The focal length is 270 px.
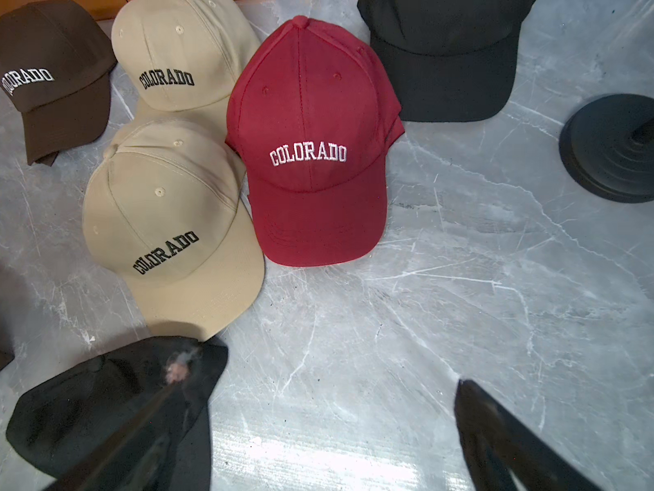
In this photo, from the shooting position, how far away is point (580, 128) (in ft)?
0.997

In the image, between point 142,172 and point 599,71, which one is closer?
point 142,172

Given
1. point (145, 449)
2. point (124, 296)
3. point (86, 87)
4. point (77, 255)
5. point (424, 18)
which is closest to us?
point (145, 449)

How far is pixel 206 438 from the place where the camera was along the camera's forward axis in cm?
30.3

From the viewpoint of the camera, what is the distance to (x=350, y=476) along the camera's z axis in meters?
0.279

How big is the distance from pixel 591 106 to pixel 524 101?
0.206 ft

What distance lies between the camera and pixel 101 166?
11.26 inches

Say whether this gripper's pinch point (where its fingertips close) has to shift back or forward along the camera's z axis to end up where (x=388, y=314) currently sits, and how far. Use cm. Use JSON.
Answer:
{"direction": "forward", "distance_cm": 21.1}

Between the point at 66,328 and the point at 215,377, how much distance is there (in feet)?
0.760

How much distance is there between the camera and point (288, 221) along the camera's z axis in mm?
304

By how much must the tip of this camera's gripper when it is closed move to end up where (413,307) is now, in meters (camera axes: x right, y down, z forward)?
(0.095, 0.014, 0.209)

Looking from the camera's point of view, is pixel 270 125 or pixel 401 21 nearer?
pixel 270 125

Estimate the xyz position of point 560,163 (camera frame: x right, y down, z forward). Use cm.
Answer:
(26.2, -8.6, 31.4)

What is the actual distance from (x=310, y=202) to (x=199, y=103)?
23.4 centimetres

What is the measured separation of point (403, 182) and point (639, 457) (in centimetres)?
31.5

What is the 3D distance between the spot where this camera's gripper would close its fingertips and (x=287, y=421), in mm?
242

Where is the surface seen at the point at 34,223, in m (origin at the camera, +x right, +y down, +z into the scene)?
(-0.450, -0.032, 0.410)

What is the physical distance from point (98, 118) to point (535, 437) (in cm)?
59.5

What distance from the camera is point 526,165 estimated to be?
320 millimetres

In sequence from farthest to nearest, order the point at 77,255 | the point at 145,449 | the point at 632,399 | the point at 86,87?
the point at 86,87, the point at 77,255, the point at 632,399, the point at 145,449

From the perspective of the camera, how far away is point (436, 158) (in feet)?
1.108

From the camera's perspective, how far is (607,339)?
272 millimetres

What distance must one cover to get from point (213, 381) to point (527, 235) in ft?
1.241

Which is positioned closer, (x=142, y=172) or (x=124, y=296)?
(x=142, y=172)

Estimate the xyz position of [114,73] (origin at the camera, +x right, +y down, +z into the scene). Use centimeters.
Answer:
(-36.5, -27.4, 45.6)

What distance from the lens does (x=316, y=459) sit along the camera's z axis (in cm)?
28.6

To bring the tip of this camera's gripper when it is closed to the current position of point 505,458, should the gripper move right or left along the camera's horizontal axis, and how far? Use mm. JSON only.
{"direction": "right", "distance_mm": 48}
